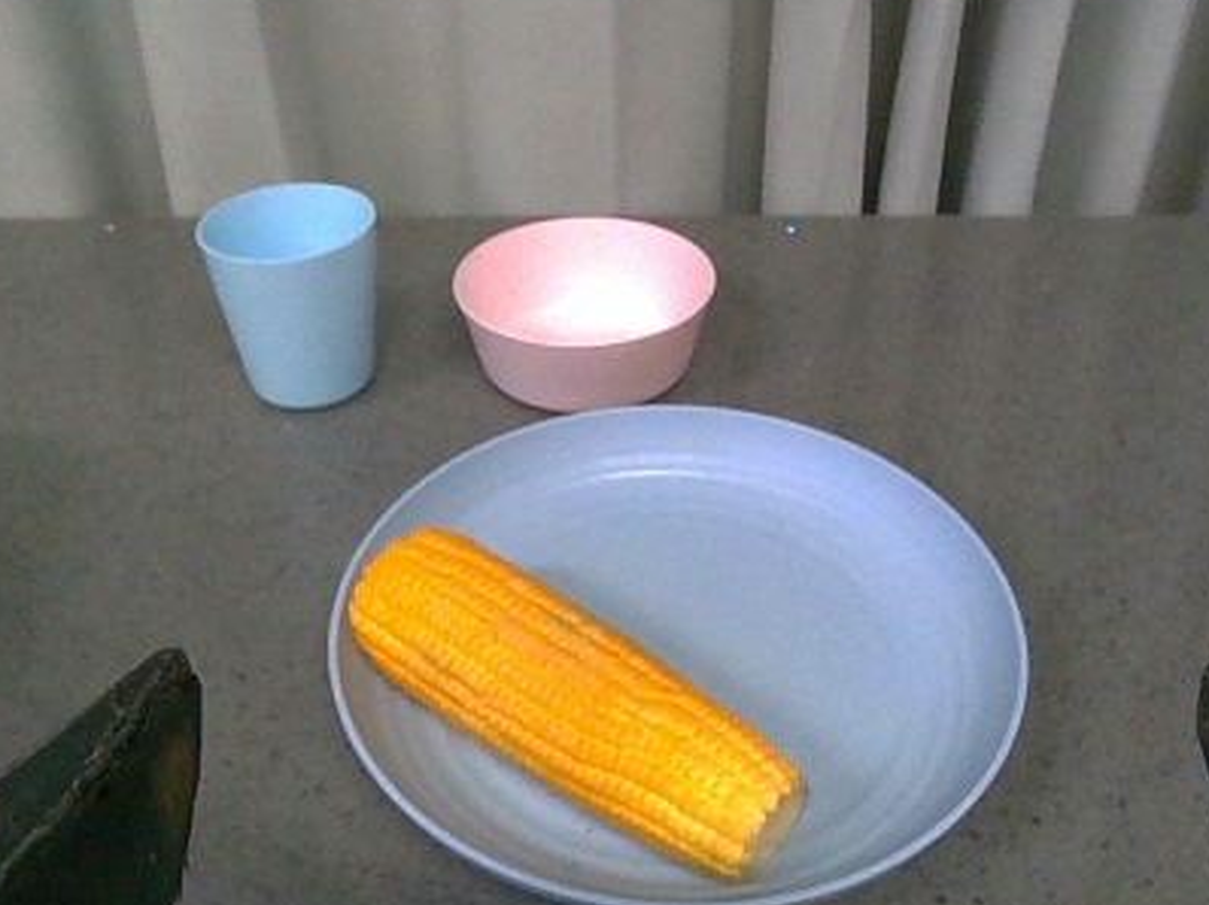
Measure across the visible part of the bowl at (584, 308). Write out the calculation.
Physical size ≈ 11.1 cm
Edge pixels: (469, 324), (708, 300)
Apparent size = √((708 − 469)² + (324 − 300)²) = 240 px
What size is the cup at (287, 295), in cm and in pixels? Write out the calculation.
Physical size ≈ 10.3 cm
Edge pixels: (287, 183), (287, 405)
Apparent size = 405 − 183 = 222 px
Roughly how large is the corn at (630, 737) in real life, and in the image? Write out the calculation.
Physical size ≈ 15.9 cm
Edge pixels: (368, 567), (783, 837)
Apparent size = √((783 − 368)² + (837 − 567)²) = 495 px
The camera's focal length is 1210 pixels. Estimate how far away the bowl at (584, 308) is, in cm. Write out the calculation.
Distance from the camera = focal length × physical size ÷ apparent size = 1210 × 11.1 ÷ 240 = 56.0 cm
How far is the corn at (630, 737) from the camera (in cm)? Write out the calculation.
Distance from the camera = focal length × physical size ÷ apparent size = 1210 × 15.9 ÷ 495 = 38.9 cm
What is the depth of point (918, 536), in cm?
44.2
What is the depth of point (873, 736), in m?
0.389
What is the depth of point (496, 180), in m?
0.724
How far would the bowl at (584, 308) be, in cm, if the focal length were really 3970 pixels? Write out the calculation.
Distance from the camera = focal length × physical size ÷ apparent size = 3970 × 11.1 ÷ 240 = 183.6 cm
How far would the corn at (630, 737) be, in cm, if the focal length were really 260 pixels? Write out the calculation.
Distance from the camera = focal length × physical size ÷ apparent size = 260 × 15.9 ÷ 495 = 8.4 cm
